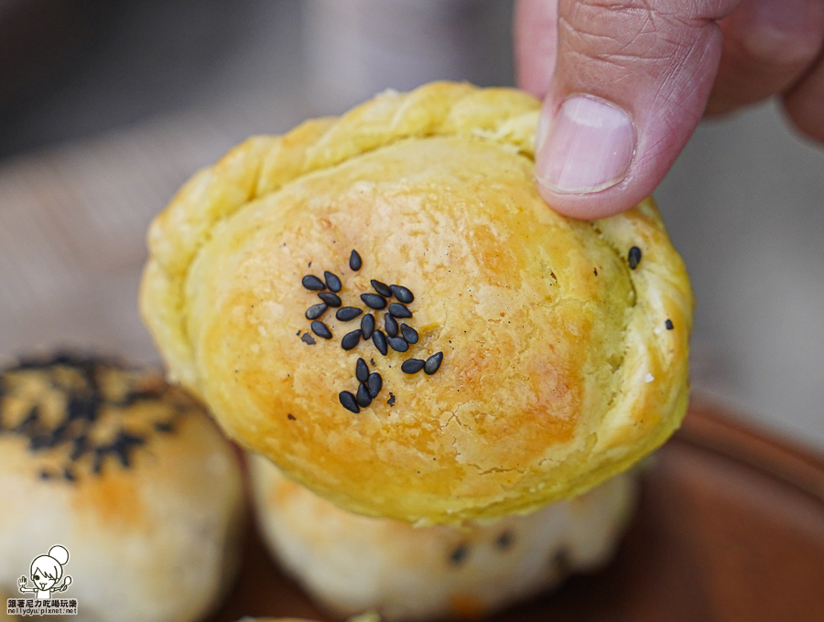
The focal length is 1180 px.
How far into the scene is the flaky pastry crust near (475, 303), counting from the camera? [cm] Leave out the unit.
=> 17.0
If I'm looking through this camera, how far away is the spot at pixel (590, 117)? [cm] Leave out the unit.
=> 18.0
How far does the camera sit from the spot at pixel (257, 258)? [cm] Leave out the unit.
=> 18.0
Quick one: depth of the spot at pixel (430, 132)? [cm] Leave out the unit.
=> 18.8
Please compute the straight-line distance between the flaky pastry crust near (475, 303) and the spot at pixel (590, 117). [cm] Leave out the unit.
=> 3.5
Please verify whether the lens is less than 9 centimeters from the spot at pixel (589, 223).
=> No
